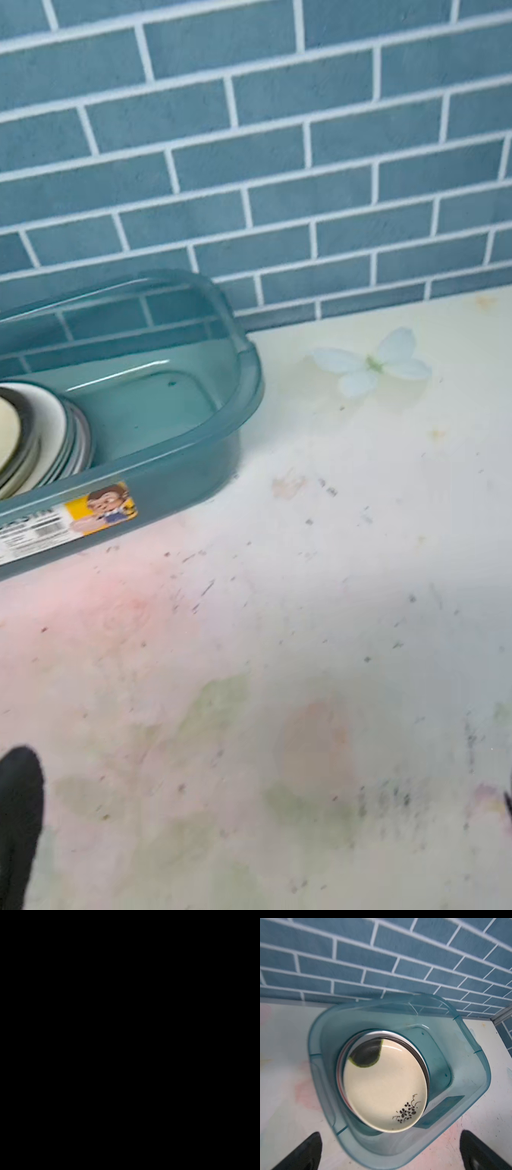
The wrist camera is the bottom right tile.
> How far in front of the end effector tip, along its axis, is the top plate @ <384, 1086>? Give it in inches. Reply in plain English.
5.7 in more.
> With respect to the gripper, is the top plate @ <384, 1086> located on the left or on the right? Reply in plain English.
I'd say left.
